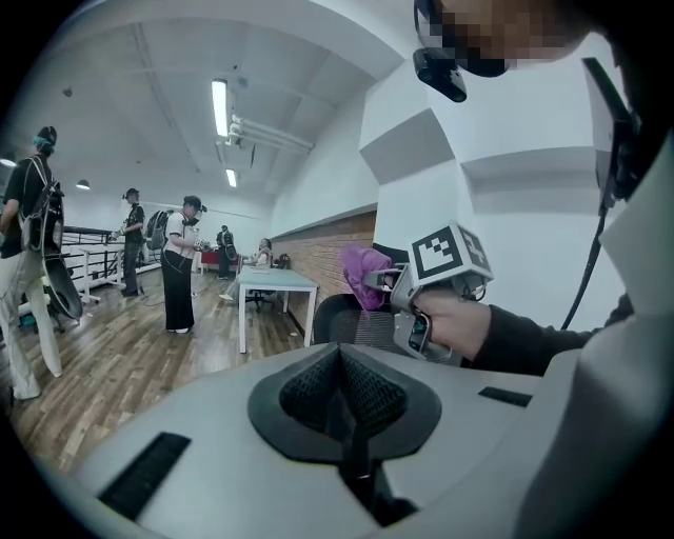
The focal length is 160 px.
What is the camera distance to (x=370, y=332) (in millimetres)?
363

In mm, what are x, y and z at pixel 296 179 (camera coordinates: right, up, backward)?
(-746, 1651, -2697)

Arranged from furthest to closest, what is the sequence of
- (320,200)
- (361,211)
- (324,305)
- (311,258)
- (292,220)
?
1. (292,220)
2. (311,258)
3. (320,200)
4. (361,211)
5. (324,305)

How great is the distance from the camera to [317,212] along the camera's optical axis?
1659 mm

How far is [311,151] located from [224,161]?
2.120 metres

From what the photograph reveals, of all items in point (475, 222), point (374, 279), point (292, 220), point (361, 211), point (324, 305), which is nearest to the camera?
point (374, 279)

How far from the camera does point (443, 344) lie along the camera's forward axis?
166 mm

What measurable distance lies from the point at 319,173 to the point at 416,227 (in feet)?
5.398

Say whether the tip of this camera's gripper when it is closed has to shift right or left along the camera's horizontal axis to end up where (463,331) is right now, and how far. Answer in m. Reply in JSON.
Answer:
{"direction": "right", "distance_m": 0.139}

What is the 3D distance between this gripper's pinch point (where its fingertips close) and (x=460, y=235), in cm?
15.8

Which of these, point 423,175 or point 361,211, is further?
point 361,211

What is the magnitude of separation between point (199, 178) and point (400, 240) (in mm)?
5772

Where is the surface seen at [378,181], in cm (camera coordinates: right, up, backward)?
(22.8, 46.4, -77.7)

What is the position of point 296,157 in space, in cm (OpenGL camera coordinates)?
(-79.8, 221.0, -275.1)

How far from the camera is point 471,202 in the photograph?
507 millimetres

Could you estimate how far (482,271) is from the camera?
13.8cm

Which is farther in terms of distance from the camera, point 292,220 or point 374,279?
point 292,220

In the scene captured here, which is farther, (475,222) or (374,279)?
(475,222)

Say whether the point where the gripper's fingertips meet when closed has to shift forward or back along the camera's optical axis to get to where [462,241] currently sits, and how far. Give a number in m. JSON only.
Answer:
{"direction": "forward", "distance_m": 0.031}

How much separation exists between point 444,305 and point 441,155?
2.048 ft

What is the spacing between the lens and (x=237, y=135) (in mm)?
1821

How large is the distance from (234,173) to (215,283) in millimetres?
2982

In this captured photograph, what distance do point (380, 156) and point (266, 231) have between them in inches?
187.85

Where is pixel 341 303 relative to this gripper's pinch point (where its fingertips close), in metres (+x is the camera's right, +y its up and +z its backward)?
(0.005, -0.034, -0.264)

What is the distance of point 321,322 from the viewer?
342 millimetres

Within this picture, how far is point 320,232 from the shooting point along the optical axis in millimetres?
1893

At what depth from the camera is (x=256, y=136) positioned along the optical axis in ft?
6.395
